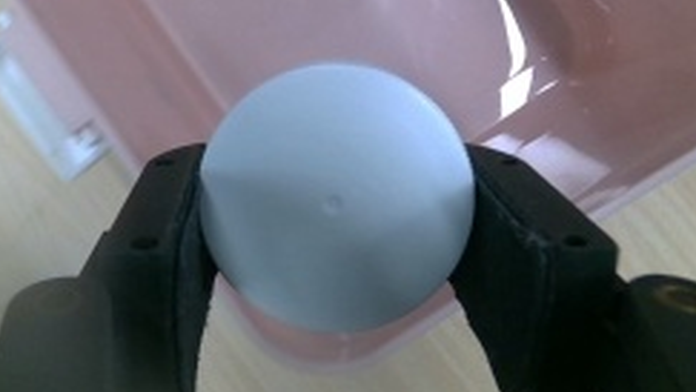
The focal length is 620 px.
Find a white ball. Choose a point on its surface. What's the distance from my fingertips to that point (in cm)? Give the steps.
Where the fingertips would meet: at (322, 204), depth ~ 11.2 cm
White ball: at (336, 173), depth ~ 9.0 cm
Forward = object depth - fingertip depth = 9.0 - 11.2 = -2.2 cm
Right of the fingertips ~ 0.0 cm
Down from the fingertips ~ -0.6 cm
Straight-line distance = sqrt(forward**2 + right**2 + down**2) = sqrt((-2.2)**2 + 0.0**2 + (-0.6)**2) = 2.3 cm
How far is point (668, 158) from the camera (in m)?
0.15
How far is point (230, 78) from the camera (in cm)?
28.0
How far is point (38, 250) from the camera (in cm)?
30.2
